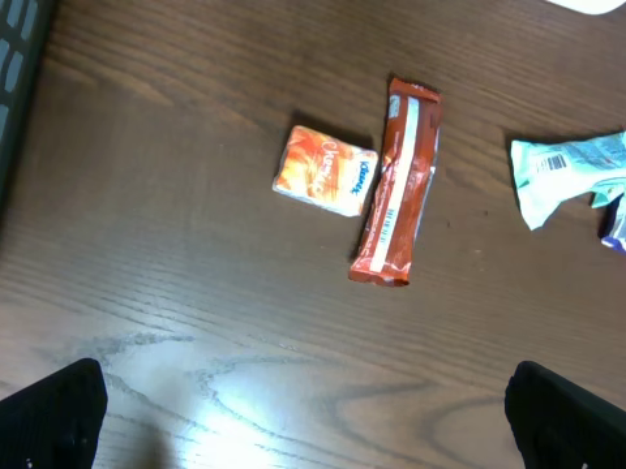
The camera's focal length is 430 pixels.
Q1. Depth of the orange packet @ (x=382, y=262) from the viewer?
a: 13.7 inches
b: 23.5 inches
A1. a

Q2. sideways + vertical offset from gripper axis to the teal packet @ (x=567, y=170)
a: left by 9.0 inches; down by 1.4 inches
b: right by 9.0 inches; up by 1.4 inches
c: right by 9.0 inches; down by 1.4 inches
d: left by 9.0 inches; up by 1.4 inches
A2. c

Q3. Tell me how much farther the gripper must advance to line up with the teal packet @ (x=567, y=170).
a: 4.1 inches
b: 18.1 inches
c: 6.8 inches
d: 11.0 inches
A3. d

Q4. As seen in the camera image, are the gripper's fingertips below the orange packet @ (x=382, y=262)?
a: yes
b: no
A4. a

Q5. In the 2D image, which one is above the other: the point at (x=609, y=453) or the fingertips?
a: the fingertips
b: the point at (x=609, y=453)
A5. a

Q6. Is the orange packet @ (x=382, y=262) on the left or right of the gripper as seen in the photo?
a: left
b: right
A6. b

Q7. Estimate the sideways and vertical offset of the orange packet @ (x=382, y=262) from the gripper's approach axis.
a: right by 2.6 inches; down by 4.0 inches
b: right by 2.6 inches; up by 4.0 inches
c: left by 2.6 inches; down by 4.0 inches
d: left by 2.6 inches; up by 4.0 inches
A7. a

